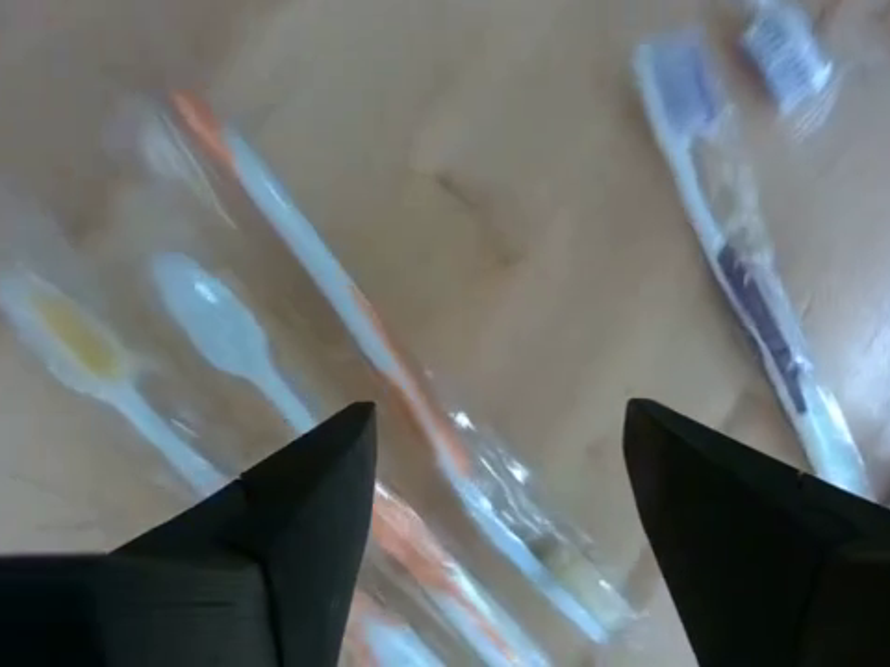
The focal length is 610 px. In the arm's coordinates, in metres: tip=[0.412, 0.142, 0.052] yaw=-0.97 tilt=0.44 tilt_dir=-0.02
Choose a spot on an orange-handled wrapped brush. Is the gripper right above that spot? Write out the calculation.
Orange-handled wrapped brush: pixel (405, 380)
Where the gripper would land: (440, 396)
Error right in the picture: about -0.010 m
Error up in the picture: about 0.005 m
Picture right, in the arm's axes = (cos(yaw), sin(yaw)) = (cos(-0.97), sin(-0.97)) = (0.565, -0.825)
Picture up, in the arm's axes = (-sin(yaw), cos(yaw)) = (0.825, 0.565)
Move = error right * picture right + error up * picture up = -0.010 * (0.565, -0.825) + 0.005 * (0.825, 0.565) = (-0.002, 0.011) m
New position = tip + move = (0.412, 0.142) + (-0.002, 0.011) = (0.410, 0.153) m
Length of the move = sqrt((-0.002)^2 + 0.011^2) = 0.011 m
Lined up (within 0.02 m)? 0.011 < 0.02, so yes
